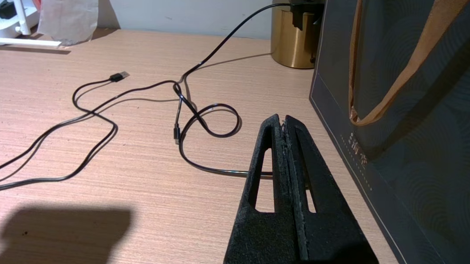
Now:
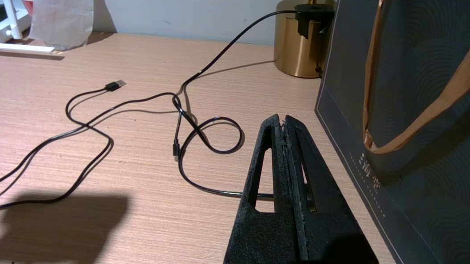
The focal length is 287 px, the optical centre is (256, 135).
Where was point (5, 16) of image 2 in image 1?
[15, 13]
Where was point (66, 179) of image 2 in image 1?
[74, 161]
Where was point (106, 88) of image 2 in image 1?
[110, 79]
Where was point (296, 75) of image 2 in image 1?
[292, 66]
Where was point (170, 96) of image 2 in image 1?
[171, 84]
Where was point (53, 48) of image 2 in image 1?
[59, 43]
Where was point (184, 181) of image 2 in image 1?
[184, 162]
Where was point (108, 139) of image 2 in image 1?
[112, 125]
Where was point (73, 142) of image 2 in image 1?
[79, 128]
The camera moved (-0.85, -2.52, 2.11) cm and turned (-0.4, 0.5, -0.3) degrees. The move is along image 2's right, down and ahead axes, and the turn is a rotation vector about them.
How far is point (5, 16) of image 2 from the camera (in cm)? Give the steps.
In image 1: (15, 13)
Lens distortion: small
Without the rotation = (15, 13) rotated by (0.4, -0.5, 0.3) degrees = (11, 8)
Shift in y = 8 − 16 = -8 px, too small to triangulate
Estimated depth ≈ 59.0 cm
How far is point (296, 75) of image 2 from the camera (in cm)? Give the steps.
In image 1: (292, 66)
Lens distortion: small
Without the rotation = (292, 66) rotated by (0.4, -0.5, 0.3) degrees = (290, 64)
Shift in y = 64 − 75 = -11 px
Pixels from centre = 64 − 135 = -71 px
Depth = (focal length × move down − pixels from centre × move ahead) / shift = (287 × (-2.52) − (-71) × 2.11) / (-11) = (-723.24 − (-149.81)) / (-11) = -573.43 / (-11) = 52.1 cm
